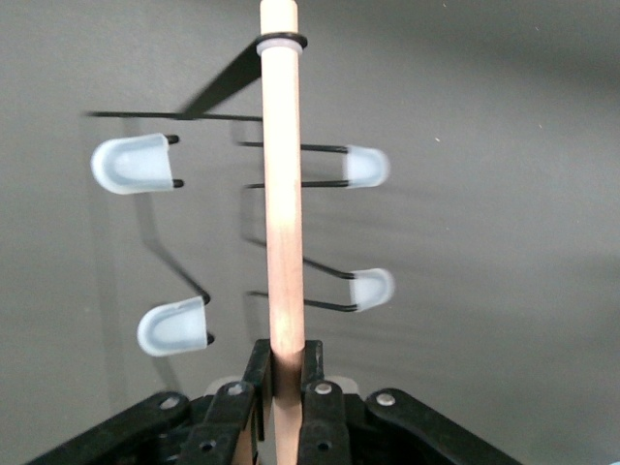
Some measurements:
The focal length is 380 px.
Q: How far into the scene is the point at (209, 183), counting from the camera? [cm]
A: The camera is 46.4 centimeters from the point at (209, 183).
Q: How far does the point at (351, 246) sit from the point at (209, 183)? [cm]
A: I get 19.6 centimeters.
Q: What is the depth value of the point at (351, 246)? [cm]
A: The camera is 48.9 centimeters from the point at (351, 246).
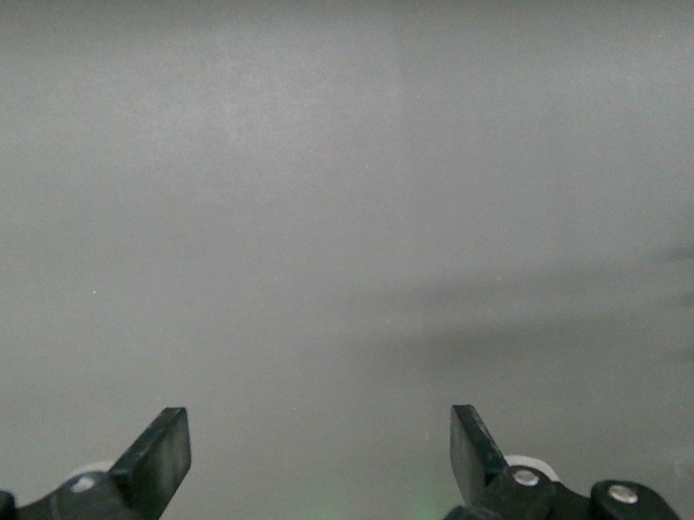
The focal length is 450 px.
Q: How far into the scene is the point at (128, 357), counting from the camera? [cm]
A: The camera is 62.4 centimeters from the point at (128, 357).
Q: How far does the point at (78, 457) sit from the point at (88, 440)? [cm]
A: I get 3.2 centimeters.
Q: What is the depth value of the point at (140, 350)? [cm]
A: The camera is 62.2 centimeters from the point at (140, 350).
